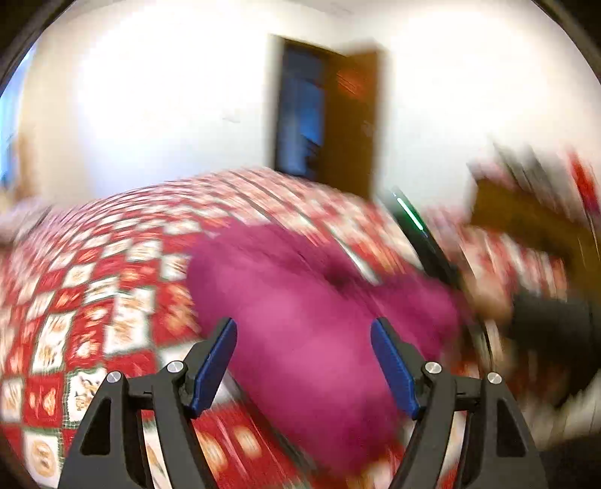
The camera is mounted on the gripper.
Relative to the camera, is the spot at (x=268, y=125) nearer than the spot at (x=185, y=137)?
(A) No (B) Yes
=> A
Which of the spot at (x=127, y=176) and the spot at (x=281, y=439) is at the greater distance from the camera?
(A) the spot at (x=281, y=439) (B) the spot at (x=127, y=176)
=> B
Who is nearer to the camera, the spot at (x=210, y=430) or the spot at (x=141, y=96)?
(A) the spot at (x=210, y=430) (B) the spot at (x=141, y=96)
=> A
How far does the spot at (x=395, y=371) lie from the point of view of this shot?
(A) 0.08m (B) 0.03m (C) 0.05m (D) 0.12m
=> A
